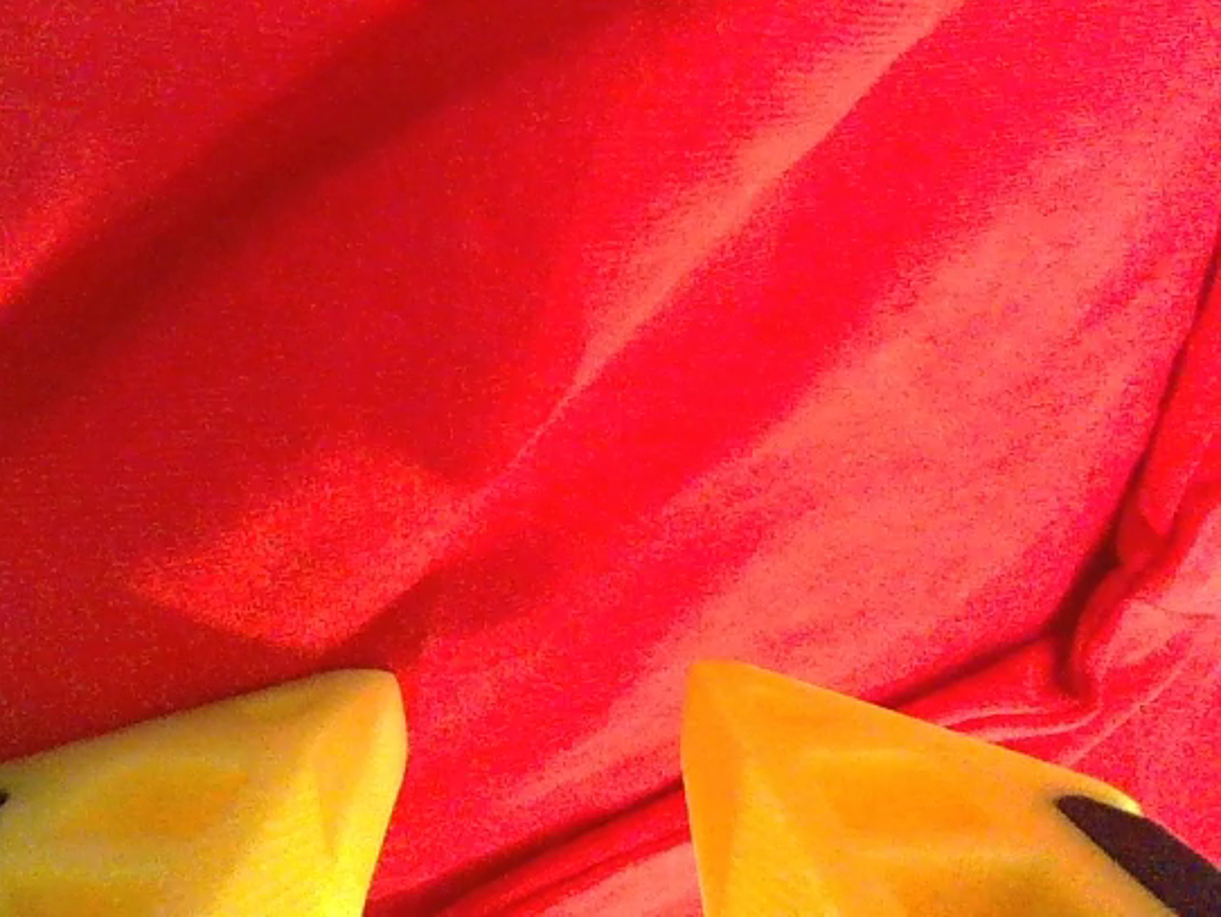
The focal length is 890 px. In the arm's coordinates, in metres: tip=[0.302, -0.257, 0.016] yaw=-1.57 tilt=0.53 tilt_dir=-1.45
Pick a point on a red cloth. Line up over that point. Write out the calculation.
Red cloth: at (528, 276)
Where the gripper would land: (516, 701)
Gap right in the picture ≈ 0.000 m
Gap up in the picture ≈ 0.047 m
Picture right, in the arm's axes = (cos(yaw), sin(yaw)) = (cos(-1.57), sin(-1.57)) = (0.001, -1.000)
Picture up, in the arm's axes = (-sin(yaw), cos(yaw)) = (1.000, 0.001)
Move = gap right × picture right + gap up × picture up = 0.000 × (0.001, -1.000) + 0.047 × (1.000, 0.001) = (0.047, 0.000) m
Goal = tip + move = (0.302, -0.257) + (0.047, 0.000) = (0.349, -0.257) m
Distance to move = √(0.047² + 0.000²) = 0.047 m
Lined up before the move (within 0.02 m)? 0.047 ≥ 0.02, so no
